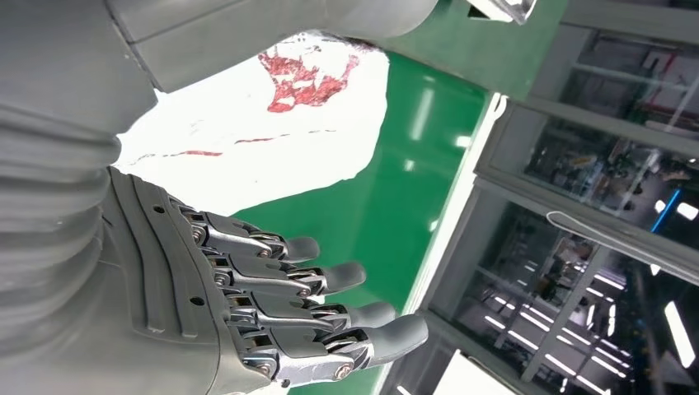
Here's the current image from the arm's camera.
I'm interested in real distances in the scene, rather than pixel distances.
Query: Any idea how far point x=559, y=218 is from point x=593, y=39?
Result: Just about 49.3 in.
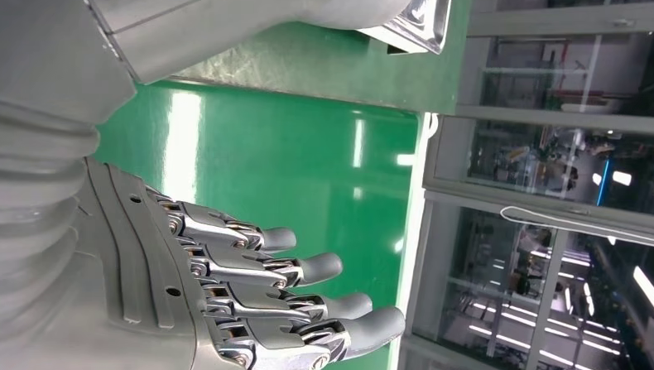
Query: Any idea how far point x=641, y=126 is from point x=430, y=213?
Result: Just about 54.7 in.
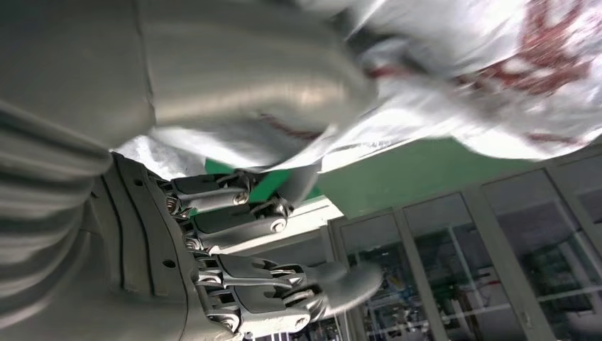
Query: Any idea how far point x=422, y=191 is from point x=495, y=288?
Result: Just about 88.2 in.
